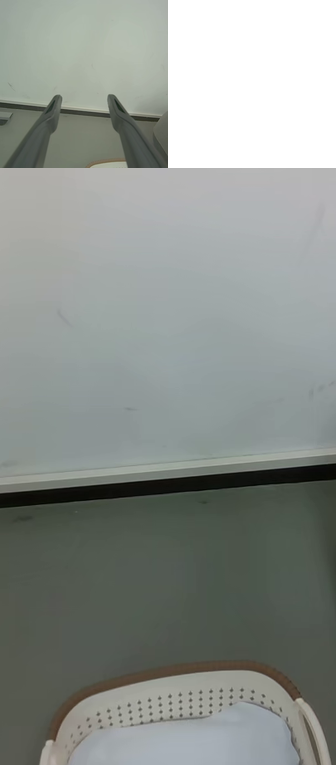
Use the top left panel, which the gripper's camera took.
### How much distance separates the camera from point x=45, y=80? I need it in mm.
Estimated at 681 mm.

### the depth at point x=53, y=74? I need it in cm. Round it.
Approximately 67 cm.

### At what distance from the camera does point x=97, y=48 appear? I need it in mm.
Roughly 617 mm.

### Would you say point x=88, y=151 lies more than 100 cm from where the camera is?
No.

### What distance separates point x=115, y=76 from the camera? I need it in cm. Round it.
Estimated at 70 cm.

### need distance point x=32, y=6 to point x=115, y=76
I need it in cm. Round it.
Approximately 56 cm.

